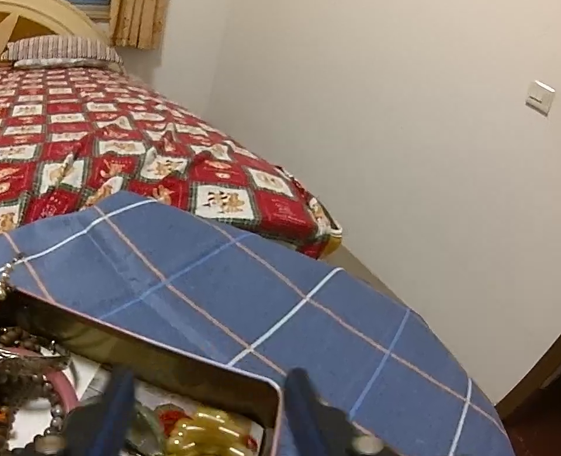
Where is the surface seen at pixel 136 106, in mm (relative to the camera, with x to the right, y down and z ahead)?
(-370, -342, 876)

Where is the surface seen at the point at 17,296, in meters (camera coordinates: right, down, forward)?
(-0.164, 0.038, 0.177)

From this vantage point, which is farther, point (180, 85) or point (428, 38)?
point (180, 85)

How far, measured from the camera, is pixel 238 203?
49.3cm

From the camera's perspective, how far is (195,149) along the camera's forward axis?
2.013 feet

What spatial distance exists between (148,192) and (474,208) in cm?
112.2

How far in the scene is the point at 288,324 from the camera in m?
0.301

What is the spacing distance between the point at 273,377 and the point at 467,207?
1163mm

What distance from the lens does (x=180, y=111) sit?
101.4 centimetres

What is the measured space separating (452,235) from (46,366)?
1.313 m

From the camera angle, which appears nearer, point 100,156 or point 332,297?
point 332,297

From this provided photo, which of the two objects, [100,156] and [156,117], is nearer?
[100,156]

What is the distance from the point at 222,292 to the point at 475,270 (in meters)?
1.142

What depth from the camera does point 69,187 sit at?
37.9 cm

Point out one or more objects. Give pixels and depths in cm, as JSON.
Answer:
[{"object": "red patterned cover", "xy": [11, 162], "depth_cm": 38.6}, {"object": "open rectangular tin box", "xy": [156, 348], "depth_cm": 18.2}, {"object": "blue checked tablecloth", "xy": [274, 296], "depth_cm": 32.3}]

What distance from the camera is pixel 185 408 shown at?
196mm

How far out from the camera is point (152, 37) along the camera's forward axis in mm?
1948

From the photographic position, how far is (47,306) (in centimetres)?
17.8
